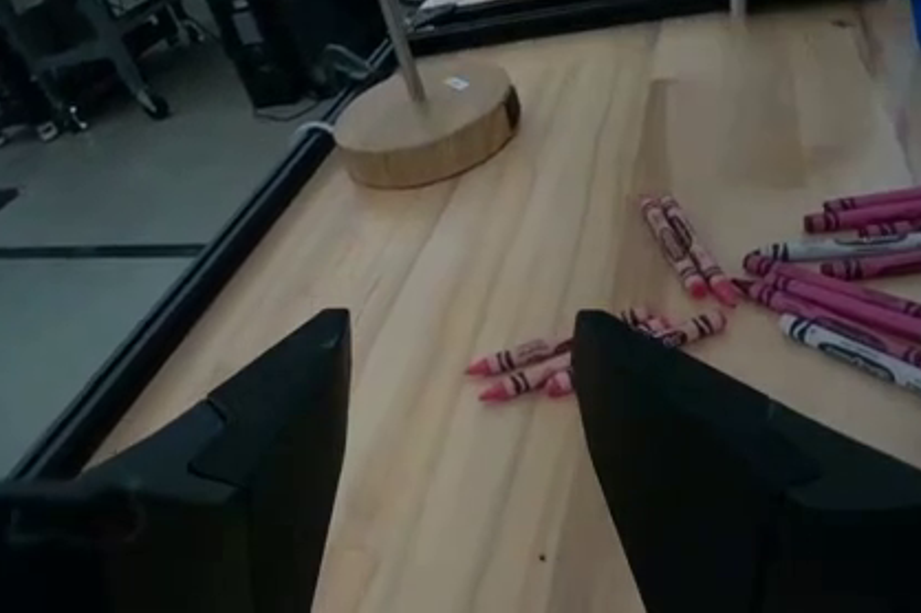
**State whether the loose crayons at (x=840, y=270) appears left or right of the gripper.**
right

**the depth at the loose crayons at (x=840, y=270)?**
31.4cm

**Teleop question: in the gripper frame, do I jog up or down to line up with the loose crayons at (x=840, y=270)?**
down

